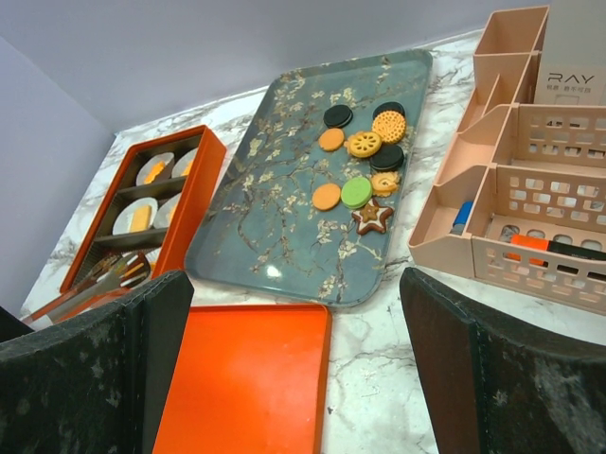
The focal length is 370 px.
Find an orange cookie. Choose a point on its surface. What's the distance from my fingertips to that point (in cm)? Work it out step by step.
Where the fingertips would meet: pixel (291, 278), depth ≈ 14.9 cm
Orange cookie: pixel (327, 196), depth ≈ 51.6 cm
Forward = object depth - fingertip depth = 51.6 - 14.9 = 36.7 cm
Right of the fingertips ≈ 3.5 cm
Down from the fingertips ≈ -6.6 cm
Total distance = √(forward² + right² + down²) = √(36.7² + 3.5² + (-6.6)²) = 37.5 cm
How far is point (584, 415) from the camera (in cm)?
5.4
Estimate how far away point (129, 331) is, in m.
0.100
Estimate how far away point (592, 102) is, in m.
0.368
